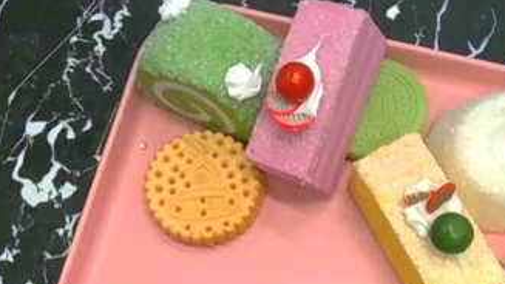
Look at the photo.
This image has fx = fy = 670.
If the green roll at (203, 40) were moved slightly leftward in the frame, would it get farther from the pink pastry in the image?
(A) no
(B) yes
=> (B)
If you stood beside the camera facing the same way as the lens, which side is the pink pastry on, left or right?
(A) right
(B) left
=> (A)
